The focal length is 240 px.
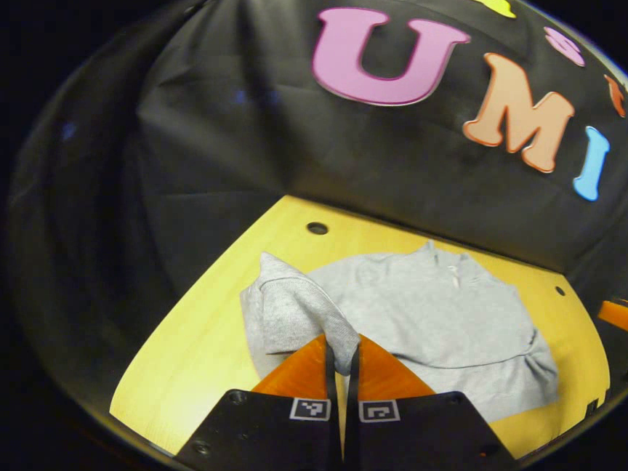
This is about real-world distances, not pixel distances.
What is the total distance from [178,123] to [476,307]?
82.3 centimetres

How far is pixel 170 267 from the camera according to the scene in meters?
0.654

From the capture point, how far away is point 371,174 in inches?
20.92

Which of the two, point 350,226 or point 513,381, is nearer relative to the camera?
point 513,381

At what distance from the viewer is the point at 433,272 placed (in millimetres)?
451

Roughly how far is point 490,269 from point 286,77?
2.473 ft

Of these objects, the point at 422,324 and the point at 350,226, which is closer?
the point at 422,324

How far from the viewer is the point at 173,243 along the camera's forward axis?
0.612 metres

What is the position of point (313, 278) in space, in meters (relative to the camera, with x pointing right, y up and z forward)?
(-0.002, -0.084, 0.400)

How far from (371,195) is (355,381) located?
0.537 metres

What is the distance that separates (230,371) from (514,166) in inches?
28.61

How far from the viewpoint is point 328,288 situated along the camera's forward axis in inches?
14.98

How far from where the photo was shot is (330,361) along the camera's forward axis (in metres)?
0.103

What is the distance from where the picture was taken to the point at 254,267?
1.368ft

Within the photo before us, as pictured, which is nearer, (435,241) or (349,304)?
(349,304)

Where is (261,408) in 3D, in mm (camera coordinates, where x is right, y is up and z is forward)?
(-22, -68, 59)

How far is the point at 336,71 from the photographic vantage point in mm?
382
